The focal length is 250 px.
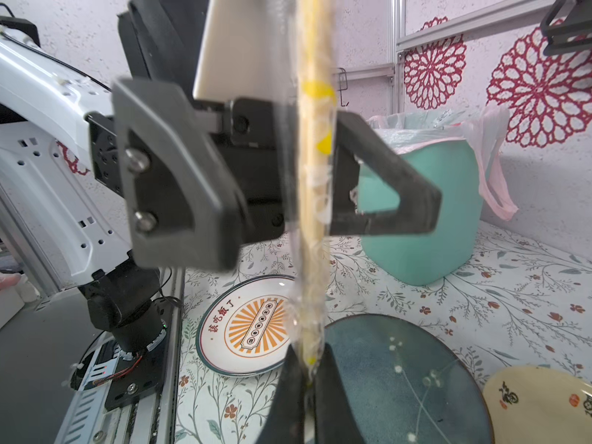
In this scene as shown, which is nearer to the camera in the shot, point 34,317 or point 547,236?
point 547,236

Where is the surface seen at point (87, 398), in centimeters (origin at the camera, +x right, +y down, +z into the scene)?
(-29.2, 23.2, 37.1)

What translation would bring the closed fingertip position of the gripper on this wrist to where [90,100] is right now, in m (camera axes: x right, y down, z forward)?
(-0.185, -0.148, 0.130)

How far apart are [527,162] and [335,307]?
0.51 m

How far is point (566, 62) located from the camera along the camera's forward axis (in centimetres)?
41.5

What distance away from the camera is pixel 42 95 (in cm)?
23.3

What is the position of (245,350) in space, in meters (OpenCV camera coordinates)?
(-0.076, 0.183, 0.387)

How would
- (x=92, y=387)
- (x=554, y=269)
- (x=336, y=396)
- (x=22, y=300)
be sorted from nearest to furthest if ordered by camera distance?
(x=336, y=396)
(x=92, y=387)
(x=554, y=269)
(x=22, y=300)

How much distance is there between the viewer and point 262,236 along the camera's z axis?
12.0 centimetres

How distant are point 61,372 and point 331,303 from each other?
448 millimetres

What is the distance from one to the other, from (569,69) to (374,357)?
58.3cm

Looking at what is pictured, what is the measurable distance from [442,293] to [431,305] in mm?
35

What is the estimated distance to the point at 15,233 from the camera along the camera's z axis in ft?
1.87

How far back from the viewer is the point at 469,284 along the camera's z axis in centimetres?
42.9

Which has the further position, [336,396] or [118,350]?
[118,350]

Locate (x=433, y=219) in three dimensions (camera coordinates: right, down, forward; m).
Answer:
(0.060, -0.001, 0.105)

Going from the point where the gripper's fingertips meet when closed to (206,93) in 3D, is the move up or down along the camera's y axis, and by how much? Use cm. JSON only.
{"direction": "up", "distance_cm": 10.6}

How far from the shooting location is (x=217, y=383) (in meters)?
0.36

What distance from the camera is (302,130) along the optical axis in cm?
6.0

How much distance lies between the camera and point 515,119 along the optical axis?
512 mm

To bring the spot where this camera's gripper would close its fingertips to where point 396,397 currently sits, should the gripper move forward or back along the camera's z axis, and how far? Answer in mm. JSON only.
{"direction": "forward", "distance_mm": 192}

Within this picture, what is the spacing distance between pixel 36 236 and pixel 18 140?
1.458 feet

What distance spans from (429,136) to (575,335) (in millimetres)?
320

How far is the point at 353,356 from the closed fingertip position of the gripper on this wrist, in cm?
28.3

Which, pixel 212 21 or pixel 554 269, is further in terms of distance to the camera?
pixel 554 269

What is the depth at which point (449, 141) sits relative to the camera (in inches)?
12.68

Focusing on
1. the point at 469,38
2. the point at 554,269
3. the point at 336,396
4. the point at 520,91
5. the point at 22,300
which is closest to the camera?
the point at 336,396
